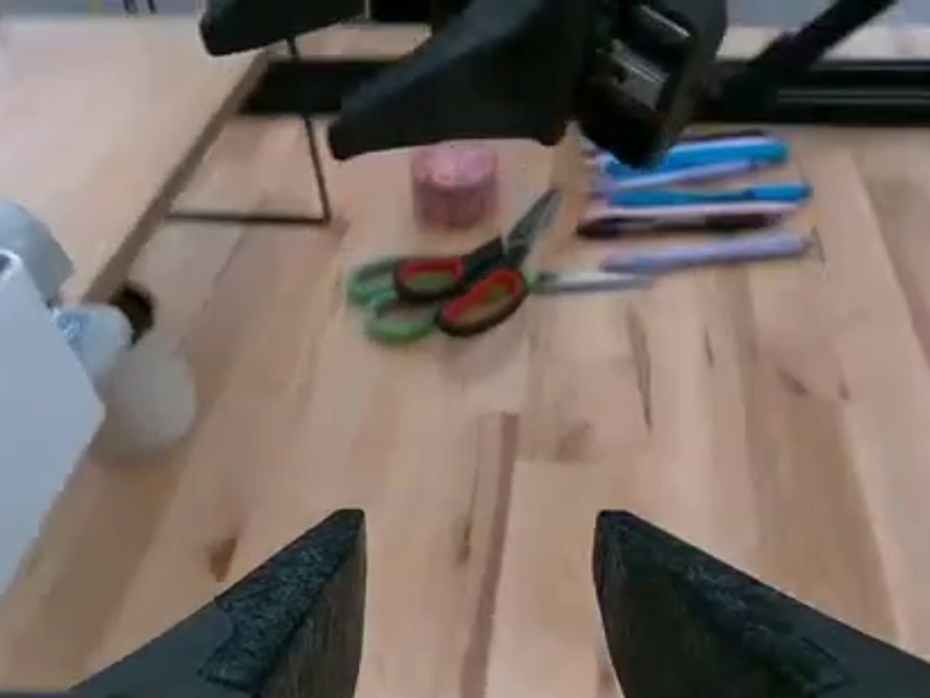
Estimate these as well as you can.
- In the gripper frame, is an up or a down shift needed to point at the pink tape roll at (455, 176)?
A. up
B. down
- A
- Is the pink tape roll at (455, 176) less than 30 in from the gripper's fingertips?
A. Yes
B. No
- A
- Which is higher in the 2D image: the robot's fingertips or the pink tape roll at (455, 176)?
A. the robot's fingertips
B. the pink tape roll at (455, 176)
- B
